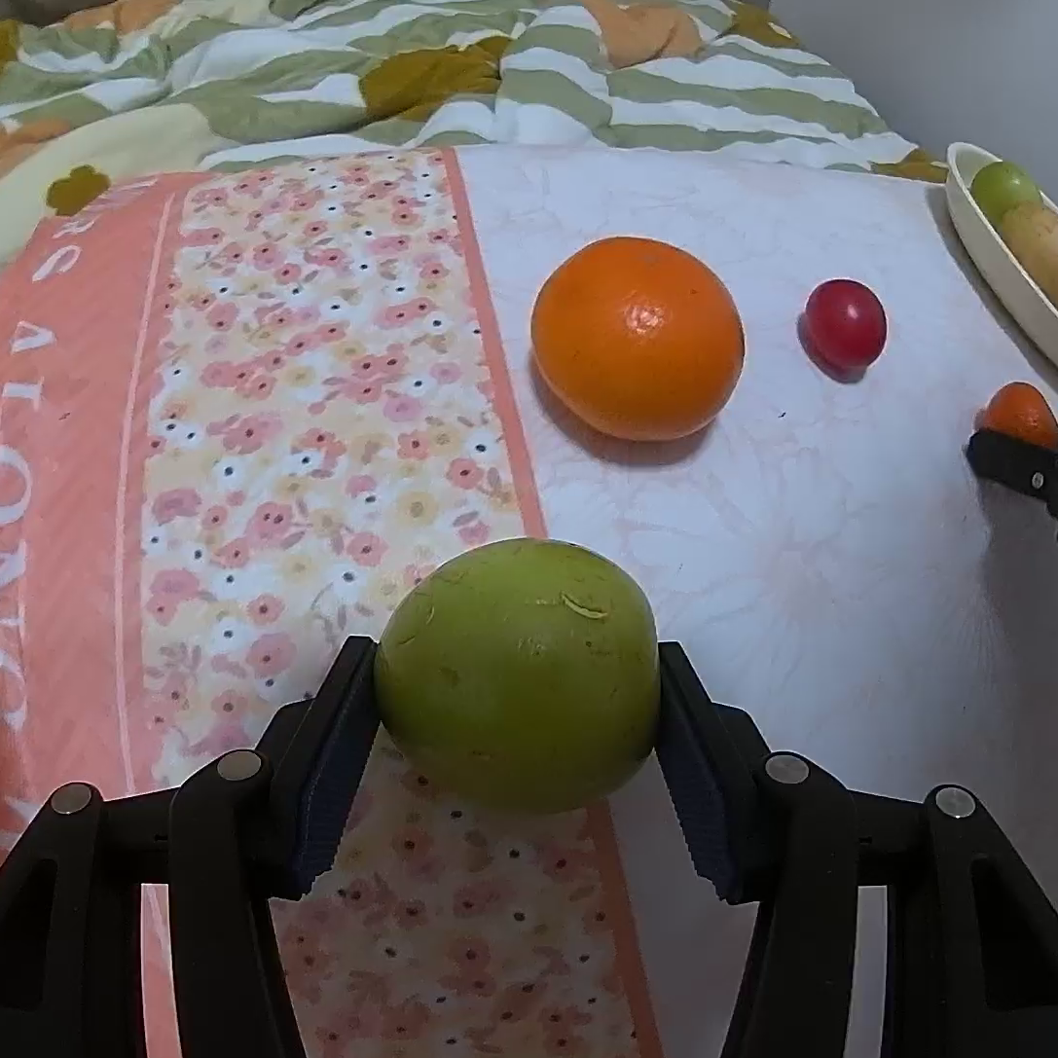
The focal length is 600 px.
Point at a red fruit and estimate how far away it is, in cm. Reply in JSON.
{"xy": [847, 319], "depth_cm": 17.5}
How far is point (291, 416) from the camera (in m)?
0.159
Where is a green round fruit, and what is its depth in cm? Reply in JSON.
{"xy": [517, 671], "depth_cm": 9.1}
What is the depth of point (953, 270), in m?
0.239
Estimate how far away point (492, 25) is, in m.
0.591
